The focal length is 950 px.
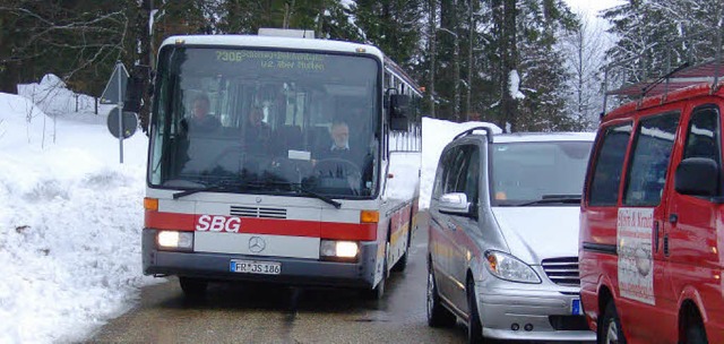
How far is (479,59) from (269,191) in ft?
165

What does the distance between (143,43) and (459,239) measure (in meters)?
19.8

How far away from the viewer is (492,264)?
772cm

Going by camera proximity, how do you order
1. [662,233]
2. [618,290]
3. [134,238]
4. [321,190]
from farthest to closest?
[134,238], [321,190], [618,290], [662,233]

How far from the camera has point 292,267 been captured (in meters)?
10.3

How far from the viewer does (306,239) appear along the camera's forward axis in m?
10.3

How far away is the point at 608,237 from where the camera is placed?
6246mm

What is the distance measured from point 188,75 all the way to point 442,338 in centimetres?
413

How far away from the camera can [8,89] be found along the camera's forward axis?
40.8 meters

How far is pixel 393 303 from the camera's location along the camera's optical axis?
11.9m

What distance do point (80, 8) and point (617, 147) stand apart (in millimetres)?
27529

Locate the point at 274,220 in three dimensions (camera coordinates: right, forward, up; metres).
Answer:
(-0.95, 10.28, -0.52)

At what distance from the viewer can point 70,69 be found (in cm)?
3098

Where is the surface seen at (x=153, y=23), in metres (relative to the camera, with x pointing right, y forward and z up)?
(-5.40, 24.48, 3.85)

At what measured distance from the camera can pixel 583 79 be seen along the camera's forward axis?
71.8m

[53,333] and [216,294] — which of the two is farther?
[216,294]

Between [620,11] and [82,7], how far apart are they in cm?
3832

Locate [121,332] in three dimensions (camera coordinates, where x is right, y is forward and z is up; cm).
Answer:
(-229, 902, -153)

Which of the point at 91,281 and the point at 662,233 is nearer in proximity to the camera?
the point at 662,233

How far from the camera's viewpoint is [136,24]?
27.1 metres

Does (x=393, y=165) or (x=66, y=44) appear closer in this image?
(x=393, y=165)

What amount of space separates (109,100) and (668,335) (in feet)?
40.7

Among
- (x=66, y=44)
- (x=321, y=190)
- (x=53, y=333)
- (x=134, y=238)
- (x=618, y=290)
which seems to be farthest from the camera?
(x=66, y=44)
